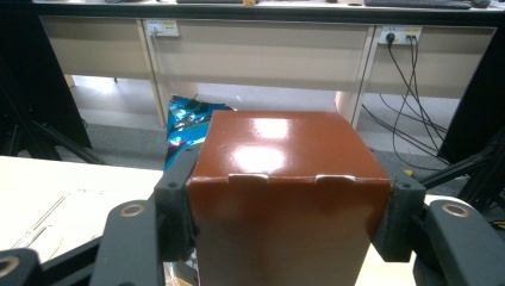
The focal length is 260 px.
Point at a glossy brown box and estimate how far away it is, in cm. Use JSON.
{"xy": [290, 187], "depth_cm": 7.0}
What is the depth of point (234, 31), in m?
1.280
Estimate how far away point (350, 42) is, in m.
1.234
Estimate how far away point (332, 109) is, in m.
1.883
